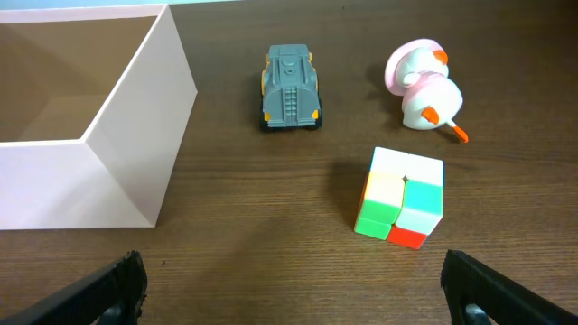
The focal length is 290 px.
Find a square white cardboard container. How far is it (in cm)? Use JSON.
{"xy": [85, 181], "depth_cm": 18.8}
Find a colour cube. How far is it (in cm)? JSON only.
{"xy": [402, 197], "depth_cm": 19.4}
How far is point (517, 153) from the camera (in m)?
0.280
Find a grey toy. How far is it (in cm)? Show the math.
Pixel: (292, 109)
Endpoints: (291, 44), (291, 127)
Span in pixels = 127 − 44 = 83 px
Actual span ≈ 8.3 cm
Depth = focal length × actual span / span in pixels = 290 × 8.3 / 83 = 29.0 cm
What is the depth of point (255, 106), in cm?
33.8
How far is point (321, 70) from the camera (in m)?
0.382
